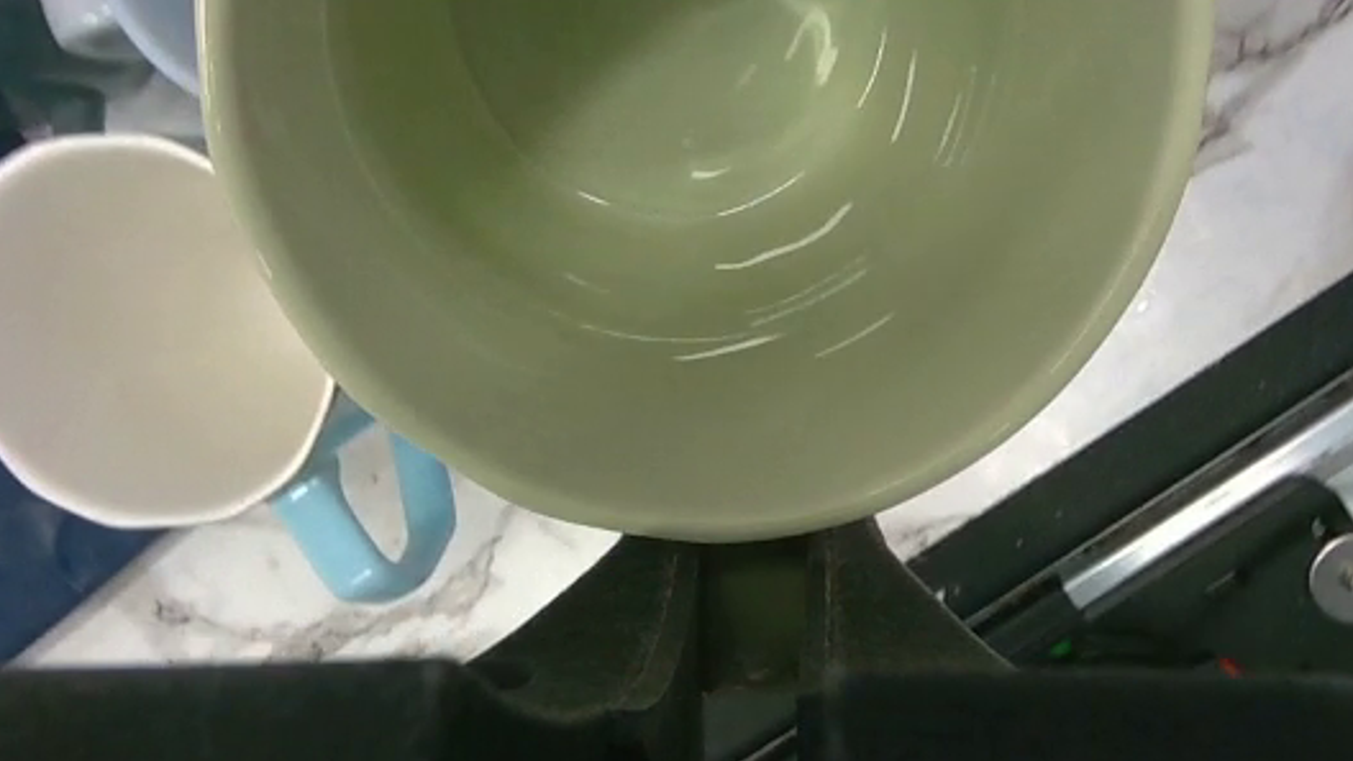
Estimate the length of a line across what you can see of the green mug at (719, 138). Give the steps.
Actual span ≈ 8.5 cm
Endpoints: (211, 138), (1195, 138)
Apparent span = 1195 - 211 = 984 px
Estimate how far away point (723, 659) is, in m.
0.12
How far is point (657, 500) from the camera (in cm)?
10.3
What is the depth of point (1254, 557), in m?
0.32
